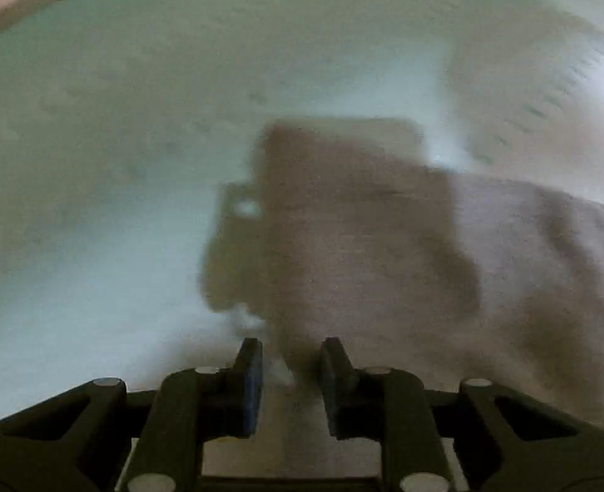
The camera's distance to the point at x=260, y=190 comes out to 9.9 inches.
The point at x=433, y=481 and the point at x=375, y=85 sit about 11.6 inches from each other.
Of the two, the point at x=175, y=320 and the point at x=80, y=200, the one nearest the camera is the point at x=175, y=320.
The point at x=433, y=481 and the point at x=375, y=85 differ in depth, and the closer of them is the point at x=433, y=481.
The straight-line distance between the point at x=260, y=190 and the point at x=80, y=200 is 4.4 inches.
